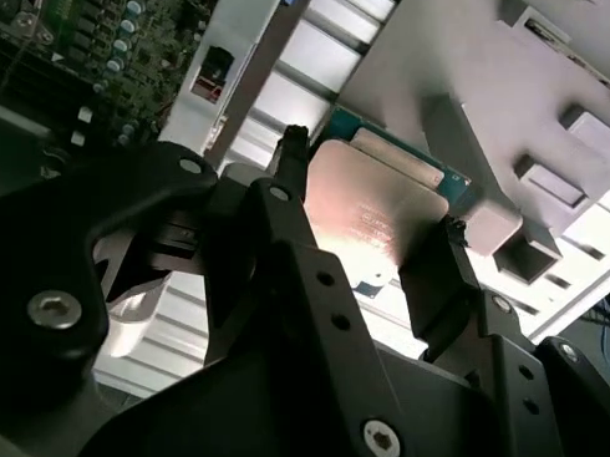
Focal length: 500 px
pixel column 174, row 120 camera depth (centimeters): 19
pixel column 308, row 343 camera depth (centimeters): 7
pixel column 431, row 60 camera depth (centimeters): 33
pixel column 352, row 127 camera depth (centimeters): 13
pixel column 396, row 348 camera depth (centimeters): 50
